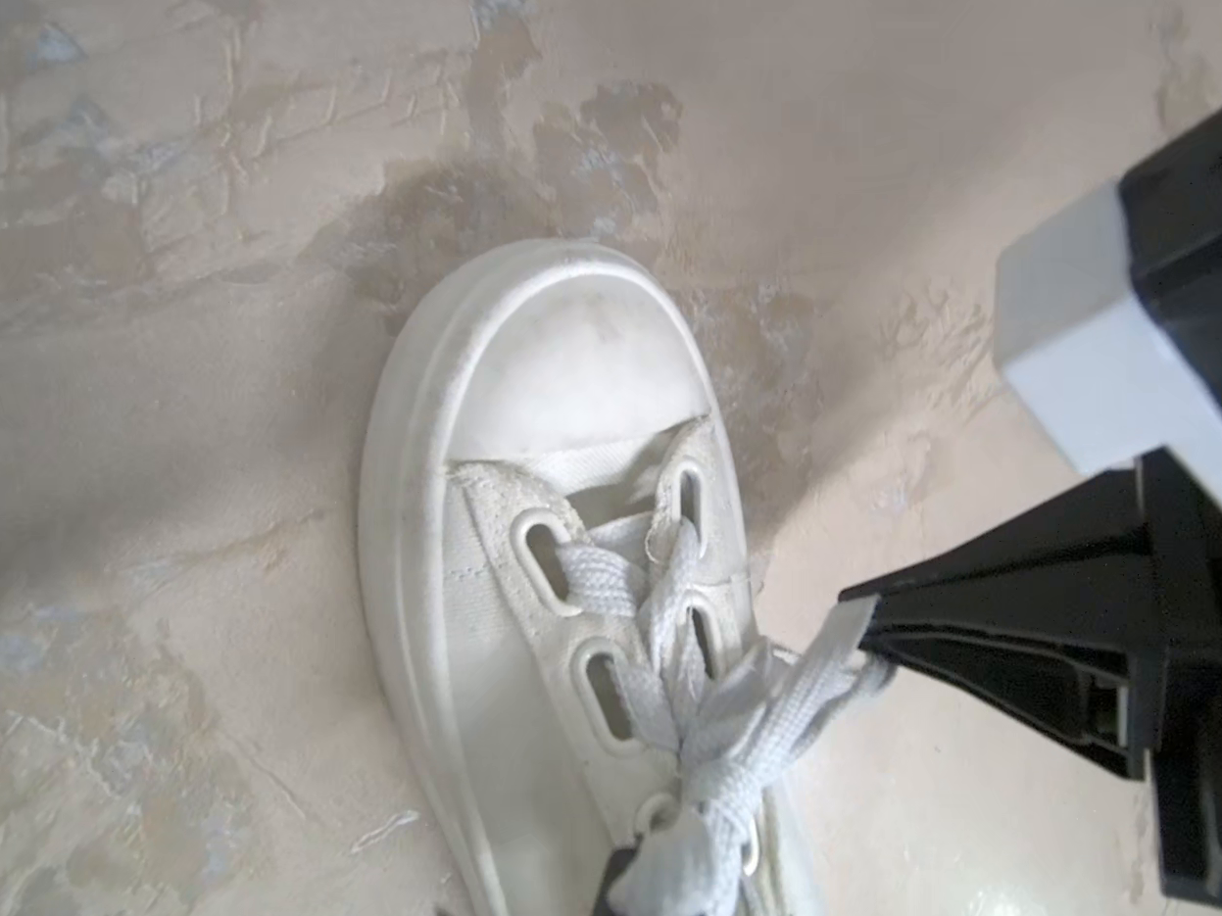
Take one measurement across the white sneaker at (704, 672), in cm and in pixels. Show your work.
True span ~ 12.2 cm
Endpoints: (420, 772), (868, 616)
Span in pixels = sqrt((868 - 420)**2 + (772 - 616)**2) = 474 px
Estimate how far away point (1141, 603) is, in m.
0.14
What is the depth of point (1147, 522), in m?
0.14
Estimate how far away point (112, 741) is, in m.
0.15
